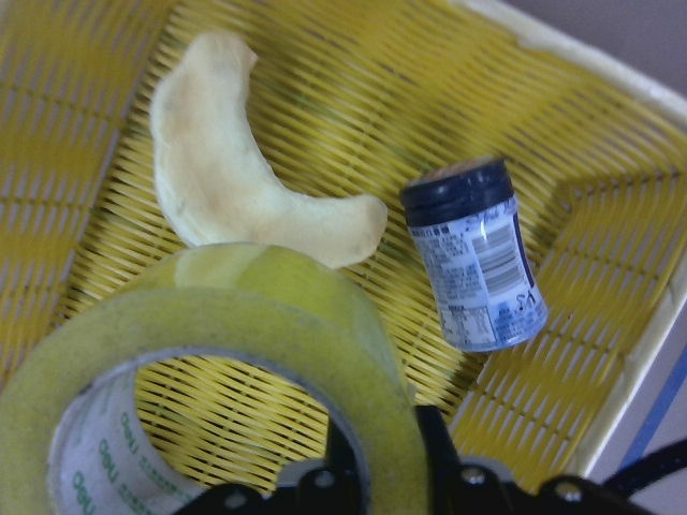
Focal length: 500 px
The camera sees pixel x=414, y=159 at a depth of 247 millimetres.
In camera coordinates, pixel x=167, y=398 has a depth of 264 millimetres.
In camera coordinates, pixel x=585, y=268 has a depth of 240 millimetres.
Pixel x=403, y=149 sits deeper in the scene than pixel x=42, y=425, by 133 millimetres.
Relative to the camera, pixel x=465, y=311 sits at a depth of 219 millimetres.
